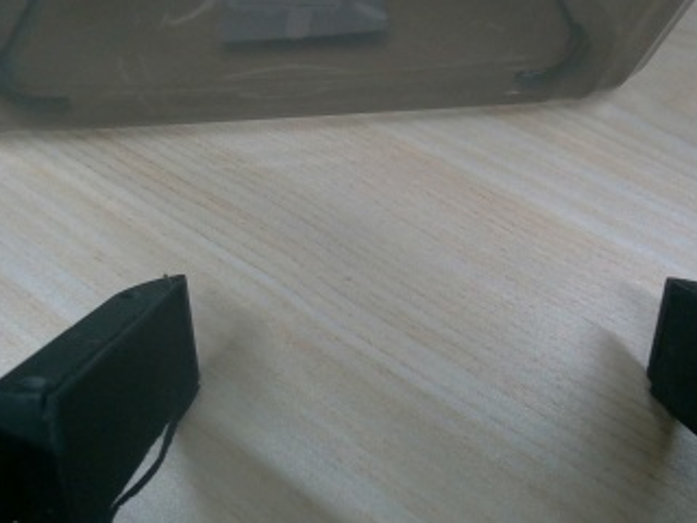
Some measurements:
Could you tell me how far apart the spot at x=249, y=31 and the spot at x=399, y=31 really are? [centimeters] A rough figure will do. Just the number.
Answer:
5
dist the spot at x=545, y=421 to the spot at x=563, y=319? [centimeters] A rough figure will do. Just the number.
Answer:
2
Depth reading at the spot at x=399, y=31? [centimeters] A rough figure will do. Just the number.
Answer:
14
